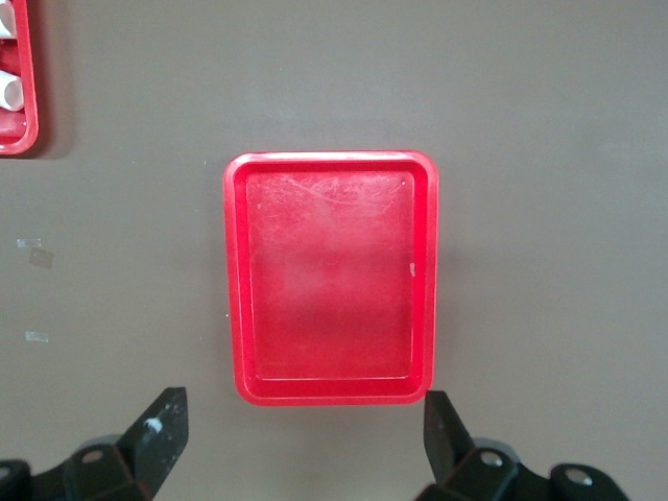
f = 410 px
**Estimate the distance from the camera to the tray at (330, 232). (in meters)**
0.536

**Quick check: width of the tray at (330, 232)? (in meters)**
0.268

